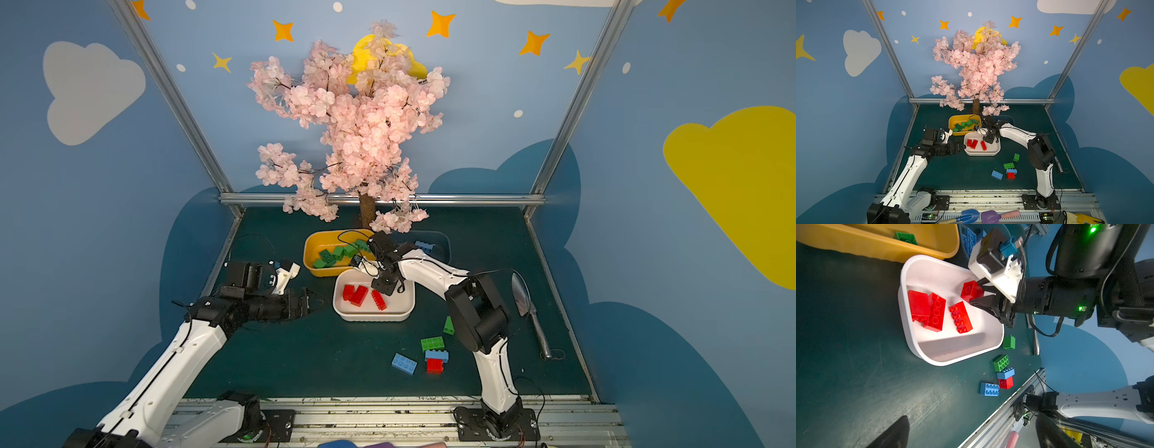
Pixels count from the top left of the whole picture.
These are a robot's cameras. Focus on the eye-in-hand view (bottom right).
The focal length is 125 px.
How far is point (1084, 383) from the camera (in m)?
0.65
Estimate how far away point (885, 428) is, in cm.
19.8
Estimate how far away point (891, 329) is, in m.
0.21
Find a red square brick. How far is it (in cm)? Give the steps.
Position in the image: (971, 290)
Edge pixels: (960, 295), (979, 286)
Size in pixels = √((979 − 960)² + (295 − 286)²) = 21 px
True size ≈ 4.4 cm
Distance from the camera = focal length × true size / size in pixels = 125 × 4.4 / 21 = 26.2 cm
